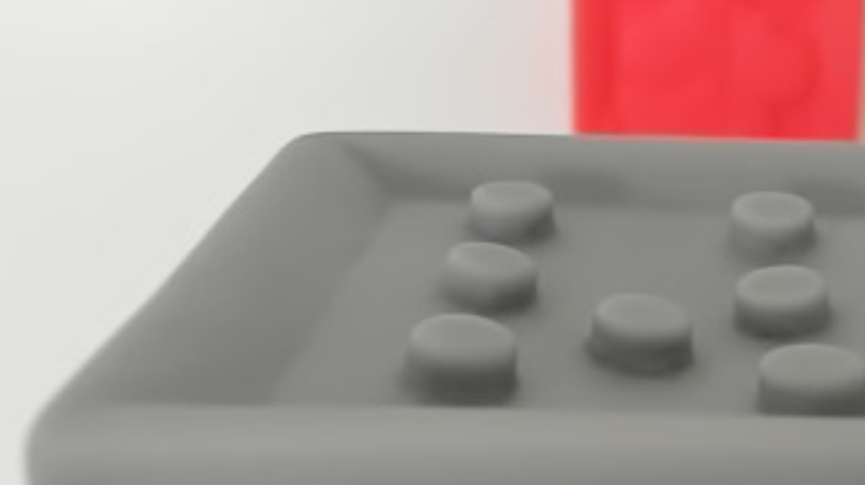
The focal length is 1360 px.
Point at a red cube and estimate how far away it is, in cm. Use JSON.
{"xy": [715, 30], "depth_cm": 25.2}
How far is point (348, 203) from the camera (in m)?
0.099
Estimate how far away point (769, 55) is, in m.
0.253
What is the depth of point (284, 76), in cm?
30.7
